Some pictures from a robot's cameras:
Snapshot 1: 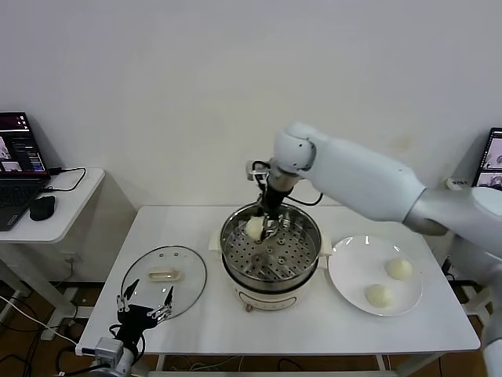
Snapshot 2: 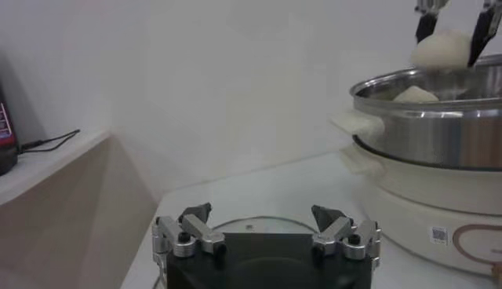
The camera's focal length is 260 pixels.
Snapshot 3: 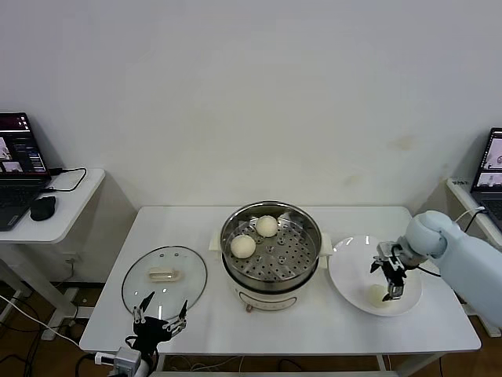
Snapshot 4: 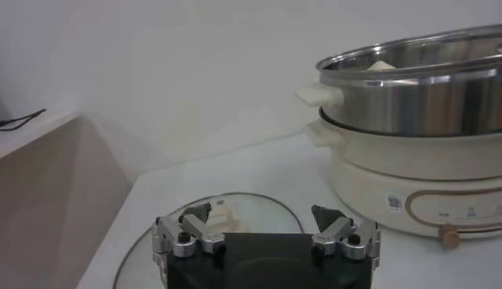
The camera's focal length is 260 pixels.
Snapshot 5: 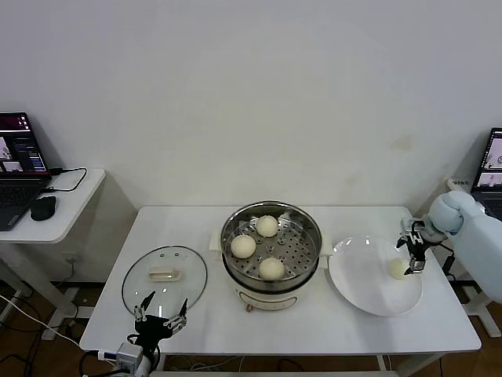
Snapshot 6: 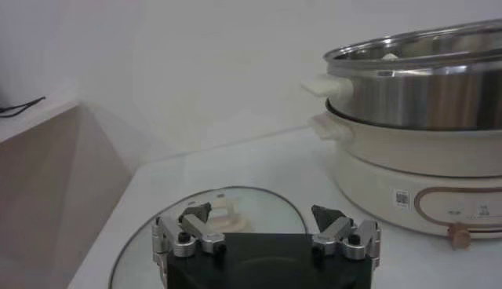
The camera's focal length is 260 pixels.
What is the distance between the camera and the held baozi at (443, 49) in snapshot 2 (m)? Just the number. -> 0.361
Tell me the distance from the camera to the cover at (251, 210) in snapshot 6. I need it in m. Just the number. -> 0.439
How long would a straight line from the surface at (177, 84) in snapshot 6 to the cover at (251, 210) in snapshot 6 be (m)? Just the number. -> 0.373
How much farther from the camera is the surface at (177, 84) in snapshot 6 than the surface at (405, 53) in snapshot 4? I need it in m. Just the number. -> 0.177
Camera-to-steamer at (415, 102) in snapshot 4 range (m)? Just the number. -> 0.266
